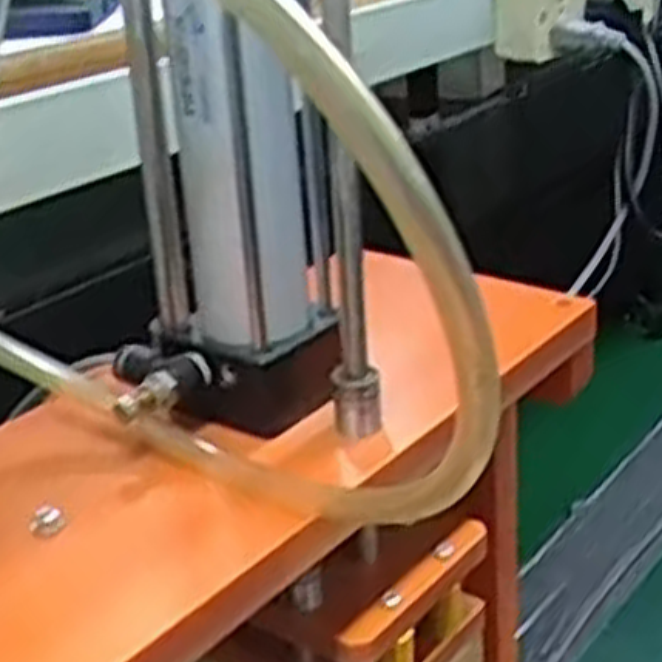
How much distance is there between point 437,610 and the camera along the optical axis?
15.74 inches

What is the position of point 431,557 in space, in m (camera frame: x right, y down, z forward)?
(0.033, 0.075, 0.393)

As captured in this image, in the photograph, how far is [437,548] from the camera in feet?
1.302

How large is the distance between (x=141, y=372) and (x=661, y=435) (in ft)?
2.588

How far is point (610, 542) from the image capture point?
3.435ft

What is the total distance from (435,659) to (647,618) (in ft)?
1.551

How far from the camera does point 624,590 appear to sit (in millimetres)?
855

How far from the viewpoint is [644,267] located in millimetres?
1290

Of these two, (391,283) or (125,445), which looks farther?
(391,283)

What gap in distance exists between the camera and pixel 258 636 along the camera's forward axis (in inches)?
15.47

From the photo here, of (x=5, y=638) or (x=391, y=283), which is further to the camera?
(x=391, y=283)

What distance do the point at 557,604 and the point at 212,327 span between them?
57.7 cm

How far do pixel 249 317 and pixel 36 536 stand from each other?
87 millimetres

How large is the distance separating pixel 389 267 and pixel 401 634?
174 millimetres

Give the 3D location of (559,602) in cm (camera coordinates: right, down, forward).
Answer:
(16.9, 20.1, 87.8)

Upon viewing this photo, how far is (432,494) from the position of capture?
0.271m

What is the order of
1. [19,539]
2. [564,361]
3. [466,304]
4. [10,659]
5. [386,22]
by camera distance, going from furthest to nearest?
[386,22] > [564,361] > [19,539] > [10,659] > [466,304]

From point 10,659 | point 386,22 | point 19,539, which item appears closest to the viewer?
point 10,659

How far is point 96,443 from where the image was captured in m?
0.374

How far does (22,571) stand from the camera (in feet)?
1.051

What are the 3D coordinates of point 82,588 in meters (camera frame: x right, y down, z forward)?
(-0.064, 0.066, 0.316)

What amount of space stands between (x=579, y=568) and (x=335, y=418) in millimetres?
594

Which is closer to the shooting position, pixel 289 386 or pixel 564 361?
pixel 289 386
